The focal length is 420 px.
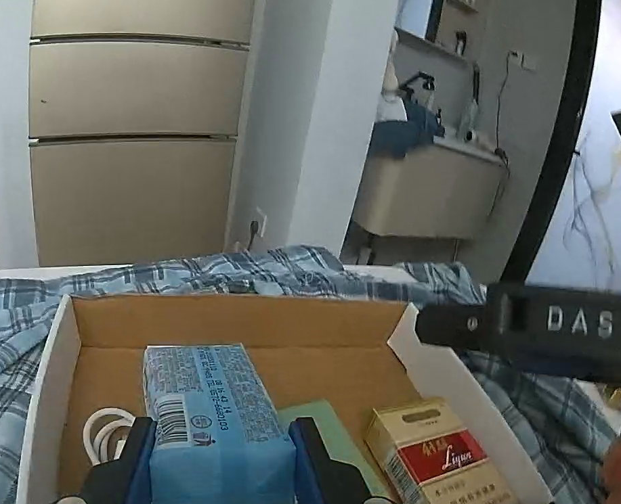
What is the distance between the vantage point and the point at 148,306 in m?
0.236

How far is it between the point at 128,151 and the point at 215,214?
303 millimetres

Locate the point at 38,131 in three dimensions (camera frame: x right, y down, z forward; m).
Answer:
(-0.603, -0.309, 0.789)

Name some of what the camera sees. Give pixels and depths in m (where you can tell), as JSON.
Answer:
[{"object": "white cable", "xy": [105, 433]}, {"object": "open cardboard box", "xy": [61, 339], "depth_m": 0.186}, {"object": "blue tissue pack", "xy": [213, 425], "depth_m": 0.107}]

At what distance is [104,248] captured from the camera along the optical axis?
1.001 metres

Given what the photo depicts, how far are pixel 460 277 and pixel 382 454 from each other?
28.4 cm

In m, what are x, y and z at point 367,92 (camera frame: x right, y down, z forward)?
(0.199, -0.515, 1.269)

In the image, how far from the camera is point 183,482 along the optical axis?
0.092 metres

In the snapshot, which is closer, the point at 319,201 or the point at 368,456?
the point at 368,456

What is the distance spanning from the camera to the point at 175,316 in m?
0.245

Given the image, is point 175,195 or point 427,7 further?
point 427,7

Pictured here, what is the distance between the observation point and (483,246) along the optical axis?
2.089m

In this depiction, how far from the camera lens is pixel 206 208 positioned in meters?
1.099

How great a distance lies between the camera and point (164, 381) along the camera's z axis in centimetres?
12.8

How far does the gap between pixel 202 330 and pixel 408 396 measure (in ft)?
0.484

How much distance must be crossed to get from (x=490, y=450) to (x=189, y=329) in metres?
0.201

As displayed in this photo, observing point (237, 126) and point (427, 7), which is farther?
point (427, 7)

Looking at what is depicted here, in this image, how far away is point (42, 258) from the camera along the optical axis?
36.21 inches
